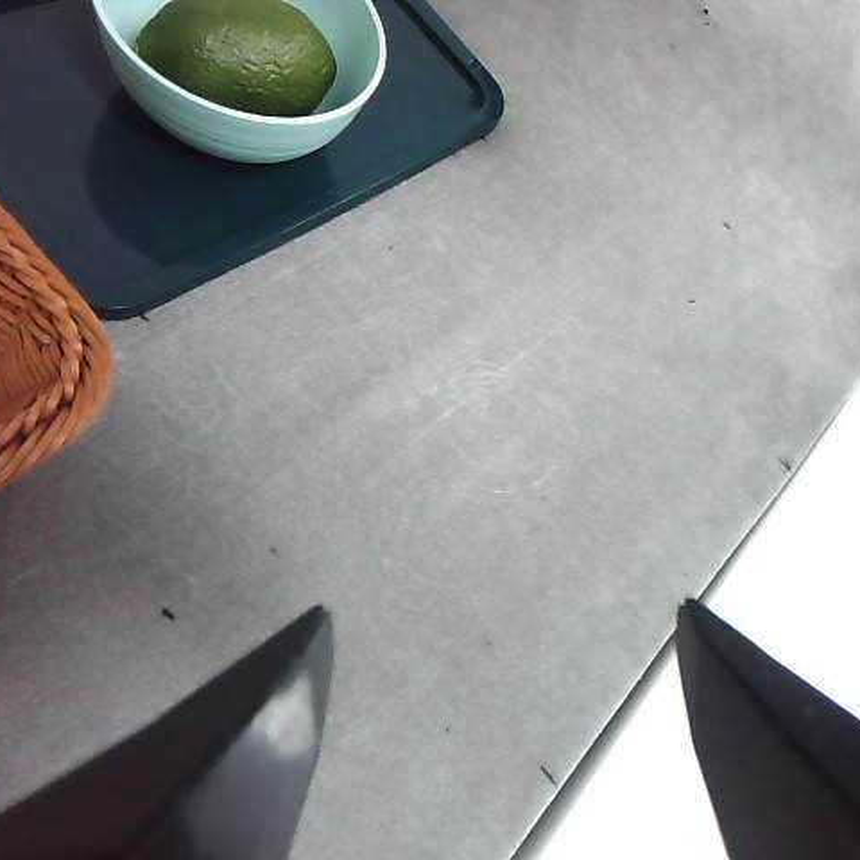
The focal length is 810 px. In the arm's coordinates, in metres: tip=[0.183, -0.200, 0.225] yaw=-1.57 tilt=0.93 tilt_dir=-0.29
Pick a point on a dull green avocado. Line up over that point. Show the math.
Dull green avocado: pixel (239, 51)
Spot straight below the gripper: (306, 783)
Gap right in the picture ≈ -0.071 m
Gap up in the picture ≈ 0.274 m
Picture right, in the arm's axes = (cos(yaw), sin(yaw)) = (cos(-1.57), sin(-1.57)) = (0.001, -1.000)
Picture up, in the arm's axes = (-sin(yaw), cos(yaw)) = (1.000, 0.001)
Move = gap right × picture right + gap up × picture up = -0.071 × (0.001, -1.000) + 0.274 × (1.000, 0.001) = (0.274, 0.071) m
Goal = tip + move = (0.183, -0.200) + (0.274, 0.071) = (0.457, -0.129) m
Length of the move = √(0.274² + 0.071²) = 0.283 m
Lined up already (within 0.02 m)? 0.283 ≥ 0.02, so no
